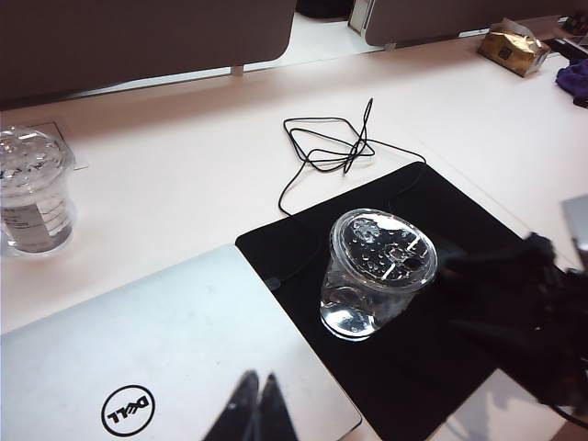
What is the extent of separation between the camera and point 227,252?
46.5cm

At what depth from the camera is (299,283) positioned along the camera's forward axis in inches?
18.59

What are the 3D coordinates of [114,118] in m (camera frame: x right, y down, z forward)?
(-0.276, -0.151, 0.617)

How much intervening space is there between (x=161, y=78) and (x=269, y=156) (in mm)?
256

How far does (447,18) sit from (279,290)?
2.801ft

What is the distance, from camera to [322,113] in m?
0.735

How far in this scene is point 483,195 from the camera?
2.166 ft

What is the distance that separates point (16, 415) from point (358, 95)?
70.6 cm

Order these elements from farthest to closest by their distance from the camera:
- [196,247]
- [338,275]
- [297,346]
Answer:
[196,247]
[297,346]
[338,275]

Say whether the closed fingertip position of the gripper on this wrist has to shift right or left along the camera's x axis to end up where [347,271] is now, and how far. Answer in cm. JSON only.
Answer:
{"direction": "right", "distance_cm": 4.8}

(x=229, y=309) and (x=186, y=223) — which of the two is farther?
(x=186, y=223)

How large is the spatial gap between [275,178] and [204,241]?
0.153 m

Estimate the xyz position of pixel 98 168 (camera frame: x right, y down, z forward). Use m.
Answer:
(-0.263, -0.069, 0.542)

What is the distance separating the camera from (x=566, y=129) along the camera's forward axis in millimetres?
870

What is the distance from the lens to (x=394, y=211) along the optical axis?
0.589 meters

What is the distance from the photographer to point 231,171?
1.926ft

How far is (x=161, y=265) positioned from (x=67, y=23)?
1.135ft

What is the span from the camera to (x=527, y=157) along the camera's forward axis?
0.764 m

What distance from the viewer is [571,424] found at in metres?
0.422

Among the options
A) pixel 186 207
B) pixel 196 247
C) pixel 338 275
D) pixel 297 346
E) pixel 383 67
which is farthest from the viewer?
pixel 383 67

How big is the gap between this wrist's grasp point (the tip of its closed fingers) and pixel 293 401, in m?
0.299

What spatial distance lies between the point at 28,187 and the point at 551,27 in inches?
59.53

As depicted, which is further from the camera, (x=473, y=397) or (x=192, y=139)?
(x=192, y=139)

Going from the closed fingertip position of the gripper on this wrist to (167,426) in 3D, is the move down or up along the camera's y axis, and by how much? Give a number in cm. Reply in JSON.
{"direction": "down", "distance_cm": 12.6}

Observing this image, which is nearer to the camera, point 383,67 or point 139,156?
point 139,156

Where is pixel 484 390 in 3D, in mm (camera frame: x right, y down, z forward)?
(187, 173, 430)

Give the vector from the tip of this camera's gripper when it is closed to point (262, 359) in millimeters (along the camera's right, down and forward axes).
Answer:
(-28, 91, 294)
